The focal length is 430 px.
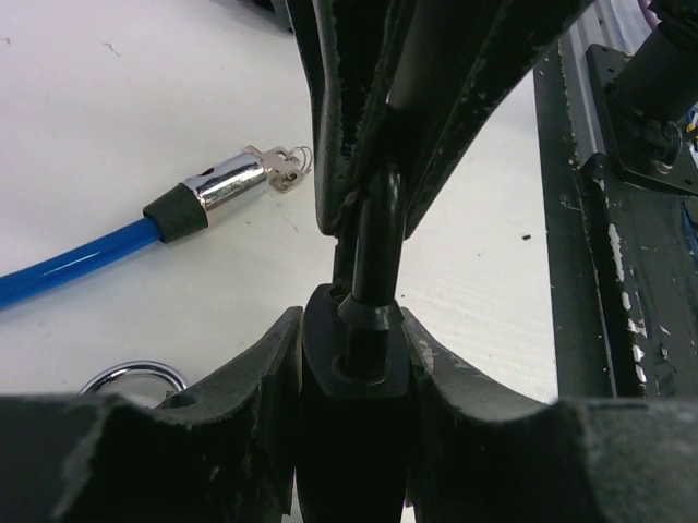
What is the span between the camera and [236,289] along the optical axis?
0.662ft

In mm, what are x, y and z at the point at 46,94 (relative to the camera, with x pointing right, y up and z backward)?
(-183, 99, -249)

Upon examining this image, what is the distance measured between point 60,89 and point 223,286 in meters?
0.17

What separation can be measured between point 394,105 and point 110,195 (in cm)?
19.8

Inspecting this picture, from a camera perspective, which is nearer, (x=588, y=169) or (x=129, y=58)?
(x=129, y=58)

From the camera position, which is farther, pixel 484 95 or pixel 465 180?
pixel 465 180

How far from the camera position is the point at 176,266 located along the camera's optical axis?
7.96 inches

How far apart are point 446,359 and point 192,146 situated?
211 millimetres

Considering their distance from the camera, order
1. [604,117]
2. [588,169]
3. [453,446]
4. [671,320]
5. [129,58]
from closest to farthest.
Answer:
[453,446] → [671,320] → [129,58] → [588,169] → [604,117]

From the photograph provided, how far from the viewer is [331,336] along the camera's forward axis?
3.83 inches

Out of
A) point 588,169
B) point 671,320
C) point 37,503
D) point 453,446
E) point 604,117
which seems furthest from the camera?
point 604,117

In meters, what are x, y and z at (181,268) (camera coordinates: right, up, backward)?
(-0.083, -0.004, -0.202)

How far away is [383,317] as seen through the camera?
8.7 cm

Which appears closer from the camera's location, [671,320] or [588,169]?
[671,320]

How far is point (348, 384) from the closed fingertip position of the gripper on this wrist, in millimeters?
61

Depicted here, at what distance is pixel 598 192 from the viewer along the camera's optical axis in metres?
0.31

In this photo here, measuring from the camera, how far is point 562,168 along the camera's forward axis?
34.2 cm

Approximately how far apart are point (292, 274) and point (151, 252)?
0.07 metres

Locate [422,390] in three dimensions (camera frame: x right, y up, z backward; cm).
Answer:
(1.4, -2.6, -8.6)

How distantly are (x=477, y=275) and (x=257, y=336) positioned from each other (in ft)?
0.41

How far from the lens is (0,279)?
0.17m

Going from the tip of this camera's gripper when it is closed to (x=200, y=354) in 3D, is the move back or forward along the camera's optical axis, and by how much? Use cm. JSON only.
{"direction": "forward", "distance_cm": 3.2}

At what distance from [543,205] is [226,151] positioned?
22.5 cm

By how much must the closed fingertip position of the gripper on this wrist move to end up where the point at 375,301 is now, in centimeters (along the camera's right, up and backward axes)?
(0.6, 1.1, 6.4)

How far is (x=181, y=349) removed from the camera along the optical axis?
181mm

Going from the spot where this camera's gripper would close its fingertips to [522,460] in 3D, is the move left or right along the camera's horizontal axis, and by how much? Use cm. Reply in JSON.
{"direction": "right", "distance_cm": 2.0}

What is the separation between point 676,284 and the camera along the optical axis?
0.26m
